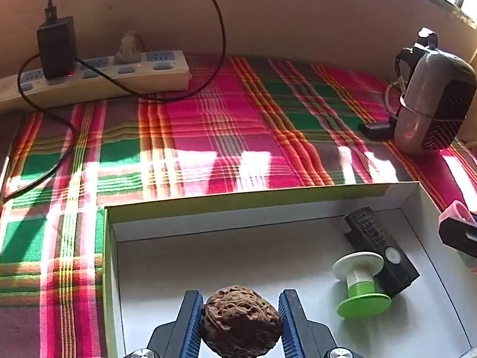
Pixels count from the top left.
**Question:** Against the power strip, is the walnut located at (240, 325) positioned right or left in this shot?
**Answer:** right

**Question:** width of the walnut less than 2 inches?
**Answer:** Yes

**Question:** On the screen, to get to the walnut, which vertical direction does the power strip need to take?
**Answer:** down

